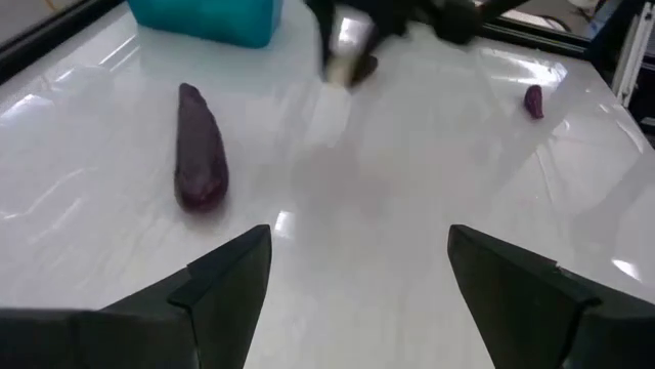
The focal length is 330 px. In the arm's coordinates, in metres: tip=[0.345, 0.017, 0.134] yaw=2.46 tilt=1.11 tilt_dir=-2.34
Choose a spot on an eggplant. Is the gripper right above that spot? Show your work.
Eggplant: at (201, 164)
Going straight down, the gripper lands at: (309, 363)
Gap right in the image ≈ -0.093 m
Gap up in the image ≈ 0.124 m
Image right, in the arm's axes = (cos(yaw), sin(yaw)) = (cos(2.46), sin(2.46)) = (-0.777, 0.630)
Image up, in the arm's axes = (-sin(yaw), cos(yaw)) = (-0.630, -0.777)
Move = gap right × image right + gap up × image up = -0.093 × (-0.777, 0.630) + 0.124 × (-0.630, -0.777) = (-0.006, -0.155) m
Target = tip + move = (0.345, 0.017) + (-0.006, -0.155) = (0.339, -0.138) m
Distance to move = √((-0.006)² + (-0.155)²) = 0.155 m
Lined up (within 0.02 m)? 0.155 ≥ 0.02, so no
